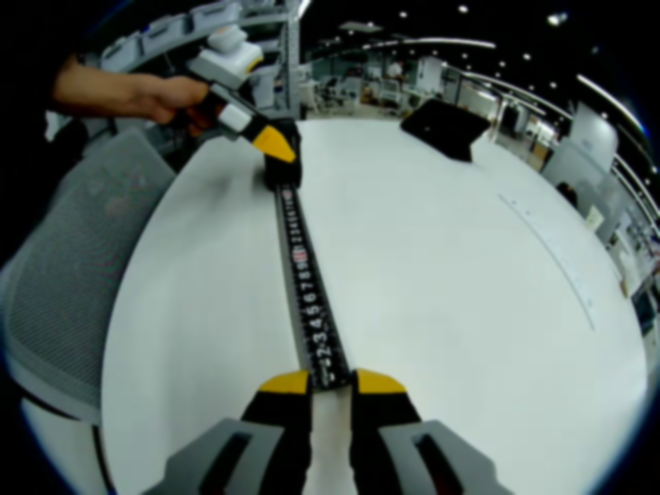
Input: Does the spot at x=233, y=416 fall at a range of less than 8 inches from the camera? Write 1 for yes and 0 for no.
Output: 1
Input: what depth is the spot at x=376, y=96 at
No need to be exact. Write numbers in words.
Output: one hundred forty inches
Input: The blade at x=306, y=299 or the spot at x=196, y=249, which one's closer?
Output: the blade at x=306, y=299
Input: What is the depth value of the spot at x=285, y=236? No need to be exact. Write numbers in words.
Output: eight inches
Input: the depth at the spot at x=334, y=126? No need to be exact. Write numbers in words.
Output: nineteen inches
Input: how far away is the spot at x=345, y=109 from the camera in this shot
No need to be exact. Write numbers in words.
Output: one hundred thirty-four inches
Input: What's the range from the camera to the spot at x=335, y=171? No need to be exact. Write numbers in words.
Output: twelve inches
